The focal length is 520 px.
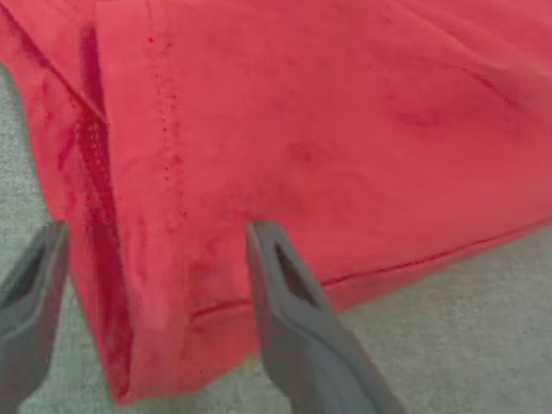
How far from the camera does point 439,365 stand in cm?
15.8

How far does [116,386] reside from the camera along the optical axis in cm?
10.8

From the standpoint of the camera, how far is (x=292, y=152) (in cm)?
16.0

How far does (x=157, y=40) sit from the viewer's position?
0.437 ft

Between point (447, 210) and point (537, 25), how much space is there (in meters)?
0.134

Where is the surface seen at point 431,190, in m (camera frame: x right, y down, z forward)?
(0.051, -0.005, 0.192)

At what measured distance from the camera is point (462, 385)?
159mm

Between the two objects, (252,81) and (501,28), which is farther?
(501,28)

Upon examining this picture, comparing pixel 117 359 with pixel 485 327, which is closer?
pixel 117 359

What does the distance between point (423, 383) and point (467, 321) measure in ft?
0.090

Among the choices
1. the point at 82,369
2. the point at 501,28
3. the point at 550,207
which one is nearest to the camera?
the point at 82,369

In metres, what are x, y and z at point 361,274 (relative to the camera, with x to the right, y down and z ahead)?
(0.023, 0.019, 0.156)

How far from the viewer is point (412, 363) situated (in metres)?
0.153

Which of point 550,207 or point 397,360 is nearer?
point 397,360

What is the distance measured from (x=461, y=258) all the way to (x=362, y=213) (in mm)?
36

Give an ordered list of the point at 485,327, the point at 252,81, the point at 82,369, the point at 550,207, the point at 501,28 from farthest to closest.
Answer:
the point at 501,28
the point at 550,207
the point at 485,327
the point at 252,81
the point at 82,369

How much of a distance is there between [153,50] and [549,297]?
0.152 m

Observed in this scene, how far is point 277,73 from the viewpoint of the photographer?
0.157 m

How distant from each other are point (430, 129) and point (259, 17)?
0.083 metres

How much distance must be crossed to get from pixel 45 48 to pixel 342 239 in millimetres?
100

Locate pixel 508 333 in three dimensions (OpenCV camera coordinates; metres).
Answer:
(0.070, 0.039, 0.177)

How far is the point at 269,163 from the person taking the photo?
148mm

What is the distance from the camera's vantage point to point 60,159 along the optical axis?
119 millimetres
